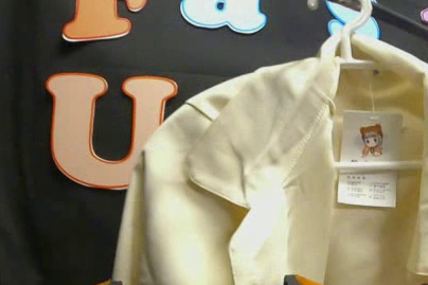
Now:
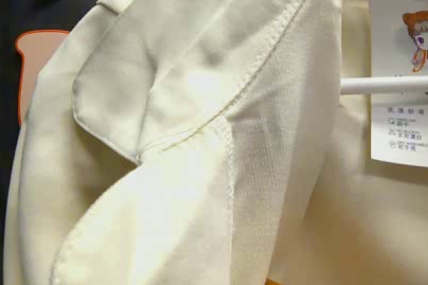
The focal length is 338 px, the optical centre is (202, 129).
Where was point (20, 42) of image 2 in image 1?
[51, 84]
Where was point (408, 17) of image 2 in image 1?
[362, 129]
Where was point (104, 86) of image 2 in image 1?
[208, 163]
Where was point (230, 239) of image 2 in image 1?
[282, 236]
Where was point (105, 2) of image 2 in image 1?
[195, 105]
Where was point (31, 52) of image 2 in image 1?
[63, 93]
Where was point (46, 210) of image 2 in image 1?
[175, 231]
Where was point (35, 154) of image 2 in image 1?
[161, 199]
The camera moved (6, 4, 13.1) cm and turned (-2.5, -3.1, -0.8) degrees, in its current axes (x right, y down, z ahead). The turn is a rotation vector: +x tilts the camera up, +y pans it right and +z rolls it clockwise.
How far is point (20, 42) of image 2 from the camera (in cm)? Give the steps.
Match in image 1: (51, 84)
Lens distortion: too large to triangulate
Depth ~ 57.7 cm
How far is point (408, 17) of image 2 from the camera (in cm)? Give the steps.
Match in image 1: (362, 129)
Lens distortion: too large to triangulate
Depth ~ 10.9 cm
